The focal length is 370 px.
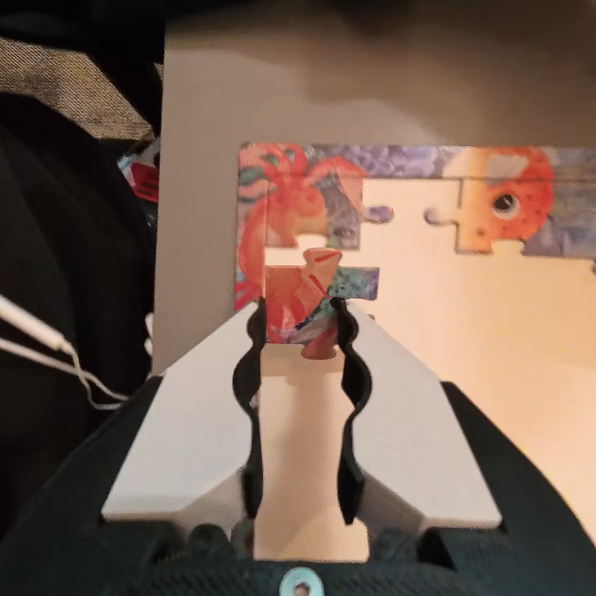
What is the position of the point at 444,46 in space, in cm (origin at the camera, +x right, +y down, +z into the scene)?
(6.8, -11.3, 18.3)

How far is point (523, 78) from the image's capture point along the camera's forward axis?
0.586 ft

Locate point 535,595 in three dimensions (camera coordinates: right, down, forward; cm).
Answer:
(3.4, 4.3, 4.8)

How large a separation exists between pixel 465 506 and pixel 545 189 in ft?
0.545

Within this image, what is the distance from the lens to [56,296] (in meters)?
0.176

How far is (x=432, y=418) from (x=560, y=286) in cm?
13.5

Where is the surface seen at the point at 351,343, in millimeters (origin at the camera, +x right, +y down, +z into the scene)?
(16, 14, 106)

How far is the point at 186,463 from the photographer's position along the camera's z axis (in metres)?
0.069

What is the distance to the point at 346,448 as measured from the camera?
7.2 cm

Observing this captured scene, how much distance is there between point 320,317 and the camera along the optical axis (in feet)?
0.504

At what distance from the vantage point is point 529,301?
173 mm

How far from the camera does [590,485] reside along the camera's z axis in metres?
0.166

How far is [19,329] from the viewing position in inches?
6.29

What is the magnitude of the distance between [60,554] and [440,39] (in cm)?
22.8

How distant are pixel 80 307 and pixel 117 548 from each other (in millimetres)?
167

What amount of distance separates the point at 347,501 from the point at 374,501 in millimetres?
11

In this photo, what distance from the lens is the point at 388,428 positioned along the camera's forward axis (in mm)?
76
